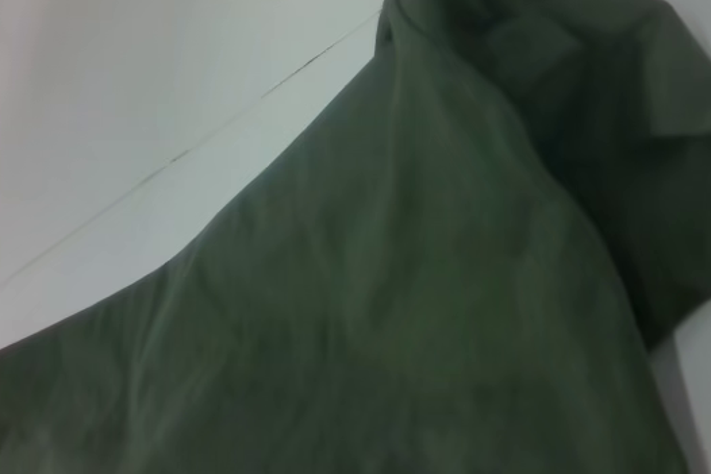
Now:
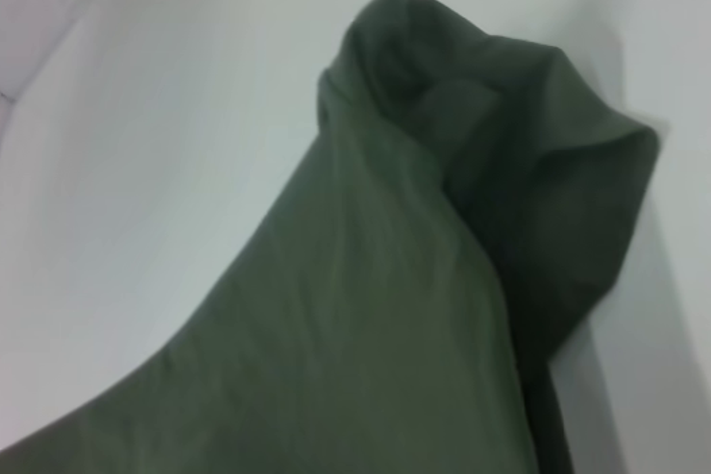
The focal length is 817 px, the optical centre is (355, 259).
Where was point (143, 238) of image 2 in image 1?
[127, 227]
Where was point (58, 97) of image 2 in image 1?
[16, 21]
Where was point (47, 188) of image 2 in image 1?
[3, 132]
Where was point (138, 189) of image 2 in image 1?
[118, 161]
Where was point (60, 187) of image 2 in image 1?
[18, 133]
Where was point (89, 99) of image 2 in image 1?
[54, 30]
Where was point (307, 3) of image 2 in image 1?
out of view
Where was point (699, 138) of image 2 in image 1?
out of view
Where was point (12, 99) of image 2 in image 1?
out of view
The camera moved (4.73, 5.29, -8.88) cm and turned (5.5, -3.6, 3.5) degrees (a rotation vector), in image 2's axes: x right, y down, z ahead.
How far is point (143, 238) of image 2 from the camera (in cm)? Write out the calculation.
Match in image 1: (127, 227)
Lens distortion: small
Corrected for the turn = (127, 227) rotated by (-5.5, 3.6, -3.5) degrees = (182, 318)
Disparity in y = 318 - 238 = 80 px
Pixels from centre = 318 - 259 = 59 px
Depth = (focal length * move down - pixels from centre * move ahead) / disparity = (817 * 5.29 - 59 * (-8.88)) / 80 = (4321.93 - (-523.92)) / 80 = 4845.85 / 80 = 60.6 cm
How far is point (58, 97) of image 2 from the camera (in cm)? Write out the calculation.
Match in image 1: (16, 21)
Lens distortion: small
Corrected for the turn = (16, 21) rotated by (-5.5, 3.6, -3.5) degrees = (70, 127)
Disparity in y = 127 - 97 = 30 px
Pixels from centre = 127 - 259 = -132 px
Depth = (focal length * move down - pixels from centre * move ahead) / disparity = (817 * 5.29 - (-132) * (-8.88)) / 30 = (4321.93 - 1172.16) / 30 = 3149.77 / 30 = 105.0 cm
